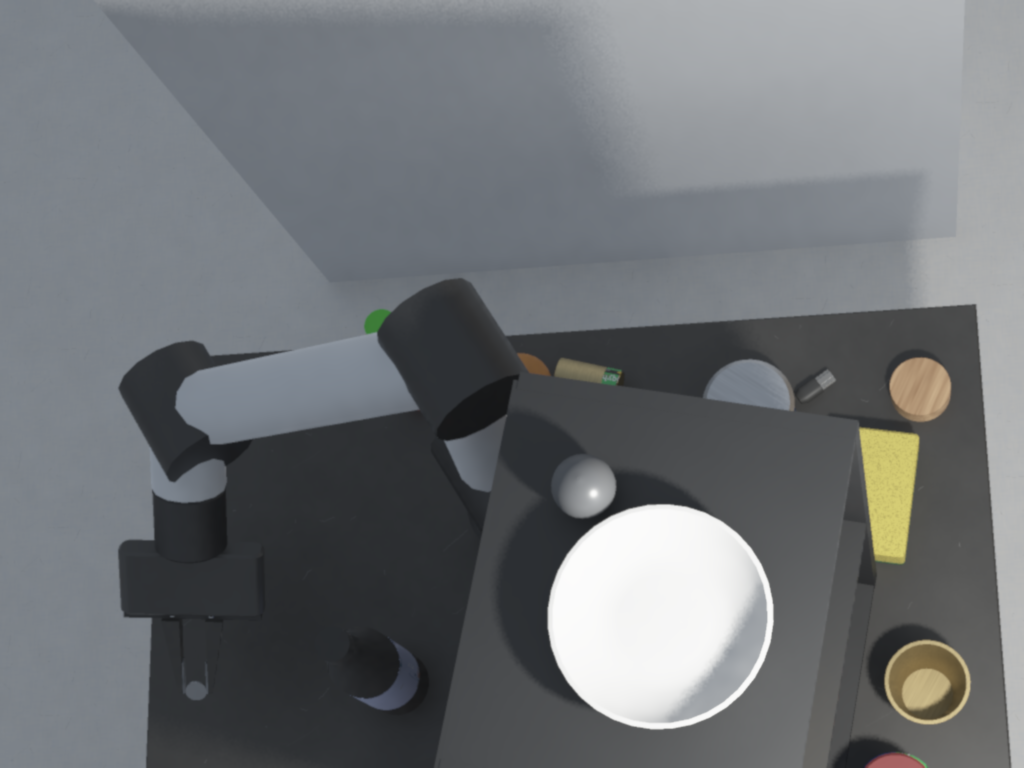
Operator: Give an estimate of the distance between the point at [835, 274] and the coin at [196, 690].
Robot: It's about 1.12 m.
Operator: Compare the depth of the point at [915, 676] and the ball at [583, 486]; which is closer to the camera?
Robot: The ball at [583, 486] is closer.
Operator: Measure how far the ball at [583, 486] and the point at [55, 627] are from each other.
Robot: I get 1.53 m.
